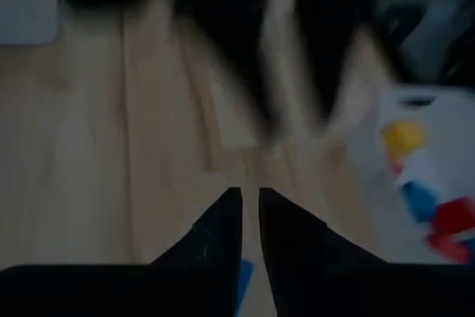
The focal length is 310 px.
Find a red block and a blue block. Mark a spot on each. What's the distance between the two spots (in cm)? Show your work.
Red block: at (459, 216), depth ≈ 32.2 cm
Blue block: at (419, 197), depth ≈ 31.5 cm
Gap across the image ≈ 5.1 cm
Depth gap = 32.2 - 31.5 = 0.7 cm
Distance = sqrt(gap across the image^2 + depth gap^2) = sqrt(5.1^2 + 0.7^2) = 5.1 cm
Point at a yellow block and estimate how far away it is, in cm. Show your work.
Pixel: (402, 133)
Edge pixels: (395, 121), (410, 152)
Size in the image = sqrt((410 - 395)^2 + (152 - 121)^2) = 34 px
Real size ≈ 3.9 cm
Depth = focal length * real size / size in the image = 310 * 3.9 / 34 = 35.6 cm
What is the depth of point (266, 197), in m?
0.097
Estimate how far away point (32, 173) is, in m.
0.262
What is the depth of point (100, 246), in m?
0.247
